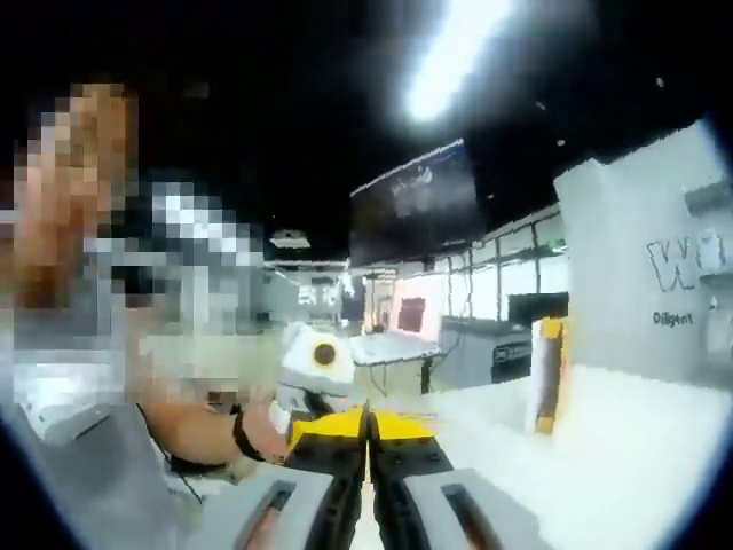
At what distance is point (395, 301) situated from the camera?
39.10 inches

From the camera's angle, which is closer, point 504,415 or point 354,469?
point 354,469

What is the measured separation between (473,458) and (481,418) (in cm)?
17.6

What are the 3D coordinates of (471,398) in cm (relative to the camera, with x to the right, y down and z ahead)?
(29.5, 30.2, 61.4)

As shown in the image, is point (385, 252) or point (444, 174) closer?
point (444, 174)

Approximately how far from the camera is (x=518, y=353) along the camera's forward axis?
2110mm

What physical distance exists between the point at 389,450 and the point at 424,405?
589 millimetres

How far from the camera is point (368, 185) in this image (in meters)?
0.974

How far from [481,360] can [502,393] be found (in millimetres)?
1831

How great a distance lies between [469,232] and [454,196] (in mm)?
125

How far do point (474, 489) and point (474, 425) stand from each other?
0.515 meters

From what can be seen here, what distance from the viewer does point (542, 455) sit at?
0.909 feet

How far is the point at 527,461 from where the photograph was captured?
276mm

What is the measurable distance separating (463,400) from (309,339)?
552mm

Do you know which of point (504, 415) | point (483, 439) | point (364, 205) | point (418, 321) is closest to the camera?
point (483, 439)

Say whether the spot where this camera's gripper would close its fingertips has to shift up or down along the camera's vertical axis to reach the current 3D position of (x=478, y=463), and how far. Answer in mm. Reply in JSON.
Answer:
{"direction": "down", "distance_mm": 234}

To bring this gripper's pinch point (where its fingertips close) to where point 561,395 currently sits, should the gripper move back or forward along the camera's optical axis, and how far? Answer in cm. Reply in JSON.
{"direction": "forward", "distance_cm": 22.7}

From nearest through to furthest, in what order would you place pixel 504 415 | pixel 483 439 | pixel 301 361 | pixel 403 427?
pixel 403 427, pixel 301 361, pixel 483 439, pixel 504 415

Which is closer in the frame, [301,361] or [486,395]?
[301,361]

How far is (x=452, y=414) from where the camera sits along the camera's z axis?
0.523m

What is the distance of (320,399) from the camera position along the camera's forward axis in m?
0.231

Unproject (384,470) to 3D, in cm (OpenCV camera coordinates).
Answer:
(0.4, 5.5, 6.1)

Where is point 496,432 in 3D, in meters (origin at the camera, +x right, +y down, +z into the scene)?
(0.270, 0.295, 0.403)

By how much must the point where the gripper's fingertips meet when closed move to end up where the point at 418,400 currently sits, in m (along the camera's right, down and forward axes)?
(0.127, 0.246, 0.504)

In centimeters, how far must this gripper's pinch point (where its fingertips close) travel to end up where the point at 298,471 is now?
7.9

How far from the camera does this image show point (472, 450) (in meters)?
0.351

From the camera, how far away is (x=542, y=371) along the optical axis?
0.387m
